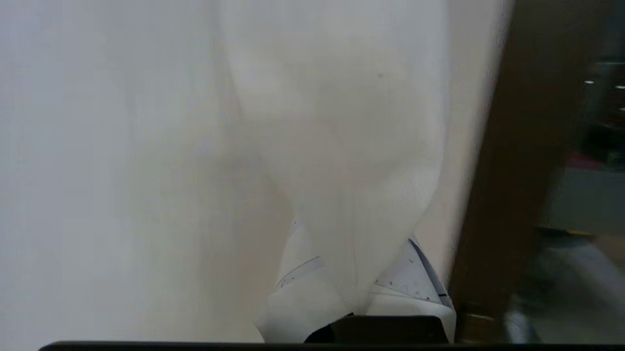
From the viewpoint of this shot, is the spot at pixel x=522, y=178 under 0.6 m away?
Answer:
Yes.
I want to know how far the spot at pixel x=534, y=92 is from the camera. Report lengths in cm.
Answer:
29 cm.
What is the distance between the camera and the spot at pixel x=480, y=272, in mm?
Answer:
367 mm.
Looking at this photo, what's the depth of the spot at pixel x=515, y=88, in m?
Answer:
0.29 m.
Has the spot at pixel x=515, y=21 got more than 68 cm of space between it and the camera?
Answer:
No.
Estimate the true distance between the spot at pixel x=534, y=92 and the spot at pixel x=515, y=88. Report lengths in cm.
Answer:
2 cm.
